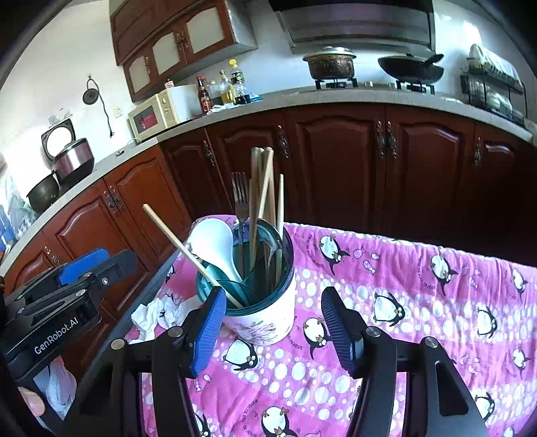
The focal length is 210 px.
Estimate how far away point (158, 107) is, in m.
1.035
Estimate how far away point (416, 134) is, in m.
0.556
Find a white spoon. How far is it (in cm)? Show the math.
Pixel: (211, 237)
Edge pixels: (211, 263), (232, 234)
Apparent size = sqrt((232 - 211)^2 + (263 - 234)^2) = 36 px
True size: about 4.7 cm
Depth = focal length * true size / apparent size = 210 * 4.7 / 36 = 27.4 cm
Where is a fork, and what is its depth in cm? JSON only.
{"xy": [239, 182], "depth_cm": 24.8}
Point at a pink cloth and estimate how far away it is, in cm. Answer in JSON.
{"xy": [312, 375], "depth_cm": 22.0}
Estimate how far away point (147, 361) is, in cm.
6.4
